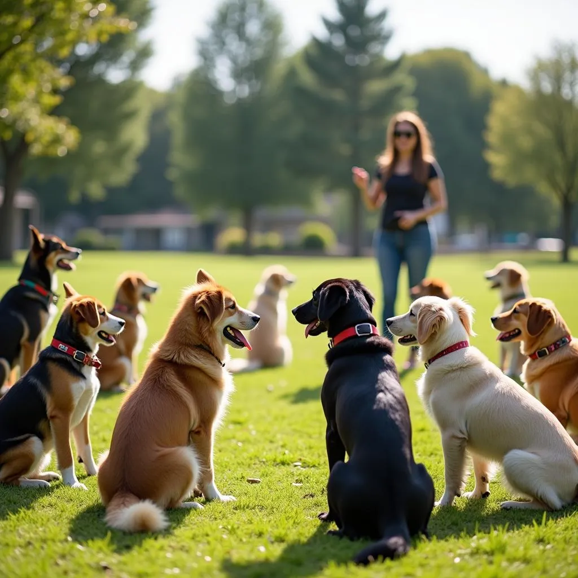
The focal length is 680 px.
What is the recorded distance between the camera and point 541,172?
46.6 meters

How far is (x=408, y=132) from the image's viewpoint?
963 centimetres

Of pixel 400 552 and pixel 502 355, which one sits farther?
pixel 502 355

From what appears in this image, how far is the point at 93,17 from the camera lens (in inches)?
781

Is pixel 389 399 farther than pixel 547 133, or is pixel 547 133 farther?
pixel 547 133

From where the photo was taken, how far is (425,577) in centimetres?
356

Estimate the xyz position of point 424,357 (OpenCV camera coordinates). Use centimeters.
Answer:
(107, 54, 536)

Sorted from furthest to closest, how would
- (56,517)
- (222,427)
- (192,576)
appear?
(222,427) → (56,517) → (192,576)

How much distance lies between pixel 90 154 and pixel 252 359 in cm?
3078

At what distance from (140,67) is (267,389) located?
3375 centimetres

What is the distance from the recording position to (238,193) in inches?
2212

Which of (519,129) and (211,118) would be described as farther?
(211,118)

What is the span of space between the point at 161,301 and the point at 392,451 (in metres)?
16.0

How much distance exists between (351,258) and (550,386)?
139 ft

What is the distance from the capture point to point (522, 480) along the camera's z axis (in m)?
4.77

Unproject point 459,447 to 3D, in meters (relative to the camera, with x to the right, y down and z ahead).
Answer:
(1.28, 1.19, 5.09)

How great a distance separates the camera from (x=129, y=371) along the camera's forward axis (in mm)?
9594

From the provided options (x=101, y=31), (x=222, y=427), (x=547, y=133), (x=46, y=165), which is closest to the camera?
(x=222, y=427)

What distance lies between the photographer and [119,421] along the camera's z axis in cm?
482

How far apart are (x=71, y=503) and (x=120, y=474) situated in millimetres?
763

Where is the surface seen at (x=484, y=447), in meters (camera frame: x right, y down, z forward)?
(1.45, 1.17, 5.02)

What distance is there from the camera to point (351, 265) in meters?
39.0

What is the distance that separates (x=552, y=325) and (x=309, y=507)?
285 cm
